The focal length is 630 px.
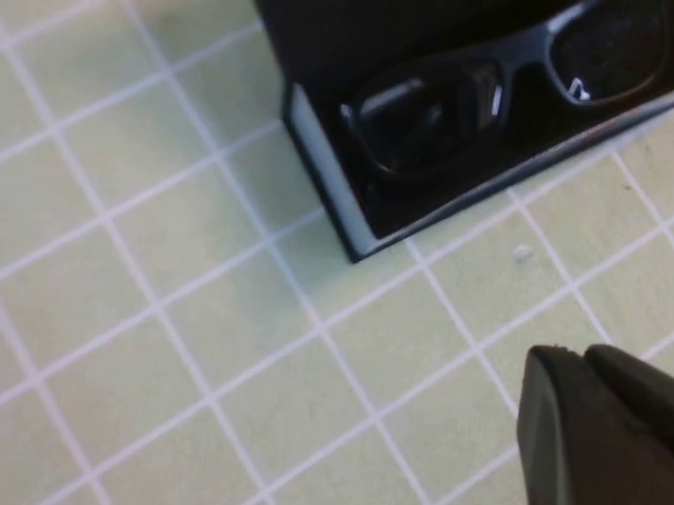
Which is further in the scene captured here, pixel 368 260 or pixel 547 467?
pixel 368 260

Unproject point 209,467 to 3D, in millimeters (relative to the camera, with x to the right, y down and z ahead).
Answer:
(-46, 76, 235)

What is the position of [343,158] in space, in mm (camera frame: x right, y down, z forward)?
(4, -37, 223)

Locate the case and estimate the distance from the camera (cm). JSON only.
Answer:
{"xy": [329, 174], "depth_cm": 24.2}

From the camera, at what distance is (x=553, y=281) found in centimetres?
26.1

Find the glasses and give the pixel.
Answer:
[463,88]

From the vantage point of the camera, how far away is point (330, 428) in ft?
0.794

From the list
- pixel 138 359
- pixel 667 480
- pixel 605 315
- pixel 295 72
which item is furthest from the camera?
pixel 605 315

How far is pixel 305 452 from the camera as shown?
24.0cm

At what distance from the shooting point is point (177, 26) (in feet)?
0.873

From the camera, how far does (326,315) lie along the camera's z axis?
25.0cm

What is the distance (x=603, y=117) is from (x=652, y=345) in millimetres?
96

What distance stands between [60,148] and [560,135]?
19.0cm

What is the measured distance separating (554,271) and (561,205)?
0.029m

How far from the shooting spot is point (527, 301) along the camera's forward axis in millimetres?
258

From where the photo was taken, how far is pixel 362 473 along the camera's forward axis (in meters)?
0.240

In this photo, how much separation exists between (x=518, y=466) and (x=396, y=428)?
50mm

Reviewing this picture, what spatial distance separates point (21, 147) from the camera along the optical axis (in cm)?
25.1

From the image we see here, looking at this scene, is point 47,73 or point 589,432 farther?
point 47,73
